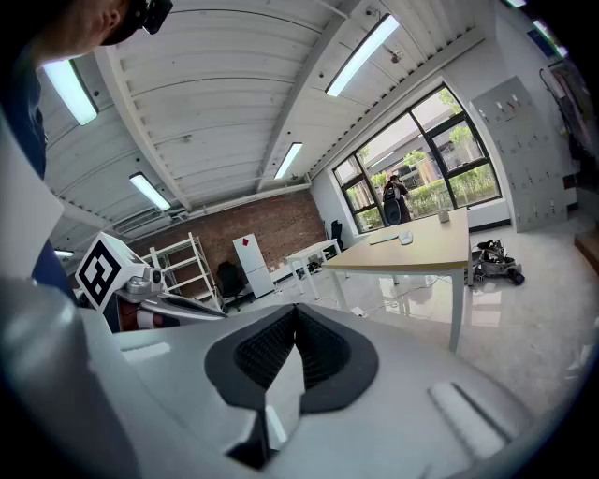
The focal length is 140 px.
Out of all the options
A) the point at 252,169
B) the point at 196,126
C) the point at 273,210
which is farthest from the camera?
the point at 273,210

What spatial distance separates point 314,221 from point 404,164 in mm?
2936

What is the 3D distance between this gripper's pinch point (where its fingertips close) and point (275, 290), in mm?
3250

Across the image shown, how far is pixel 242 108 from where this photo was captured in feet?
4.369

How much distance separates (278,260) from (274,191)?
1.904 meters

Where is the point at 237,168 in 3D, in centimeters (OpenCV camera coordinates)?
(-122.7, -131.5, 257.5)

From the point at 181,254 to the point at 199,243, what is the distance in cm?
54.1

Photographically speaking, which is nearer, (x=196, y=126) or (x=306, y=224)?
(x=196, y=126)

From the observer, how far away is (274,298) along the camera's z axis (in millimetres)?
2614

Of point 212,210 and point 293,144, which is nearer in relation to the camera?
point 293,144

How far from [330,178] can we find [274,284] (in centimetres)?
325.3

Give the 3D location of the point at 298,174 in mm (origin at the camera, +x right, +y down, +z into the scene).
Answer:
(-1, -1781, 4032)

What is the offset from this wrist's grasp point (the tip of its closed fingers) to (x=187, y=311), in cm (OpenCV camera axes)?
(-15.5, 6.0, 5.4)

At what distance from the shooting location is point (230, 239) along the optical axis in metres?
3.406

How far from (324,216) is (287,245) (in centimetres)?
153.9

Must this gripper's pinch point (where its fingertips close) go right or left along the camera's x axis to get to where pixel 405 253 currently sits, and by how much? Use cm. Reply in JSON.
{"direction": "right", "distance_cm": 56.6}

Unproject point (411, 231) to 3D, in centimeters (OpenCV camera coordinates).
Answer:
(85.4, -1.8, 89.9)

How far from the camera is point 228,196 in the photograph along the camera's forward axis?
11.775 ft

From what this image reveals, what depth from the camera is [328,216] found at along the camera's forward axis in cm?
433.4

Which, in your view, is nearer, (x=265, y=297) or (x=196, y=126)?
(x=196, y=126)

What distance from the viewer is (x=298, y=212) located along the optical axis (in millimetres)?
4317

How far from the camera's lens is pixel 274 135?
1.954 m

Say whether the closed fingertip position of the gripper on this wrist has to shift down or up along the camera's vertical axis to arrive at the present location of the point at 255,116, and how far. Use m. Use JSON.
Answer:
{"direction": "up", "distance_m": 1.654}

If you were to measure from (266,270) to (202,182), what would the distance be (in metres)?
2.320

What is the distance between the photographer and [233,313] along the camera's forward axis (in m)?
2.461

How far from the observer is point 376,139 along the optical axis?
8.318ft

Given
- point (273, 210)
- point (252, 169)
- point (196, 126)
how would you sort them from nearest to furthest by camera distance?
1. point (196, 126)
2. point (252, 169)
3. point (273, 210)
